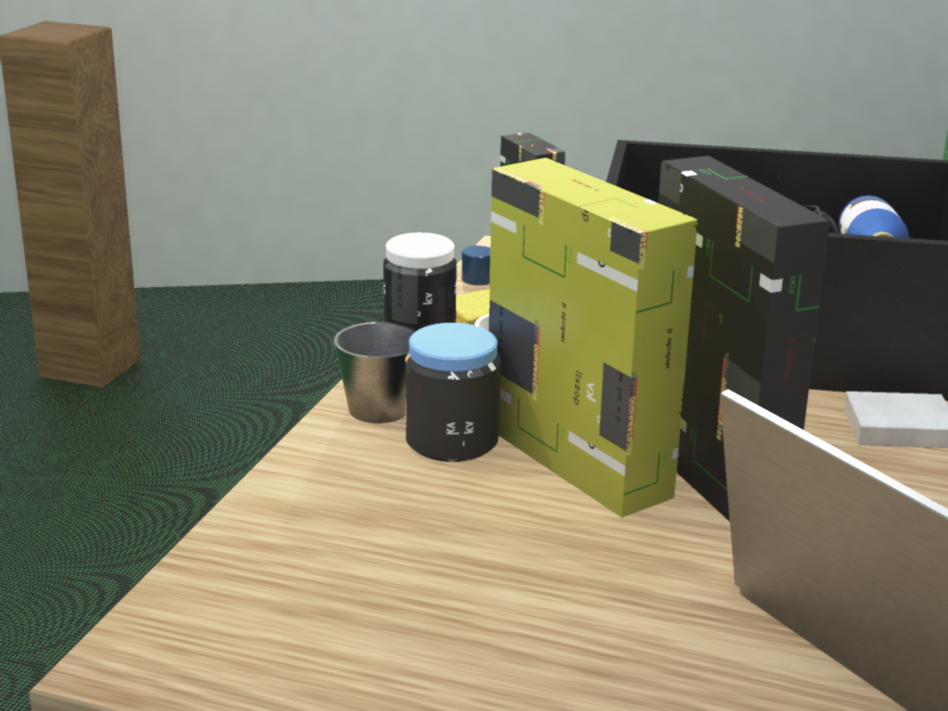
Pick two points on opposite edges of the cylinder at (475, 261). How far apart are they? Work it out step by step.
Physical size ≈ 4.8 cm
Opposite edges: (474, 284), (476, 245)
Size in pixels = √((476 − 474)² + (284 − 245)²) = 39 px
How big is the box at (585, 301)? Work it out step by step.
Physical size ≈ 27.8 cm
Opposite edges: (570, 484), (596, 179)
Size in pixels = √((596 − 570)² + (484 − 179)²) = 306 px
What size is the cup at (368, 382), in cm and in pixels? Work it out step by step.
Physical size ≈ 10.5 cm
Opposite edges: (364, 422), (376, 322)
Size in pixels = √((376 − 364)² + (422 − 322)²) = 101 px
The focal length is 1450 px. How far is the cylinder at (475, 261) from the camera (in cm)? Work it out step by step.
Depth = focal length × physical size ÷ size in pixels = 1450 × 4.8 ÷ 39 = 178.5 cm
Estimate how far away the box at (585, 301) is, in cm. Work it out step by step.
Depth = focal length × physical size ÷ size in pixels = 1450 × 27.8 ÷ 306 = 131.7 cm
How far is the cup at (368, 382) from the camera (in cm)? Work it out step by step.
Depth = focal length × physical size ÷ size in pixels = 1450 × 10.5 ÷ 101 = 150.7 cm
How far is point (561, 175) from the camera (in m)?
1.30
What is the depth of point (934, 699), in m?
1.01
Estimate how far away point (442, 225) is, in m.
4.18
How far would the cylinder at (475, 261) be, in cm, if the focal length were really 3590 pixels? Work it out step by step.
Depth = focal length × physical size ÷ size in pixels = 3590 × 4.8 ÷ 39 = 441.8 cm
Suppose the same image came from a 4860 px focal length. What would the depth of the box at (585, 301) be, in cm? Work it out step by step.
Depth = focal length × physical size ÷ size in pixels = 4860 × 27.8 ÷ 306 = 441.5 cm
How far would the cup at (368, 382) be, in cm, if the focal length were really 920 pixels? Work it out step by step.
Depth = focal length × physical size ÷ size in pixels = 920 × 10.5 ÷ 101 = 95.6 cm
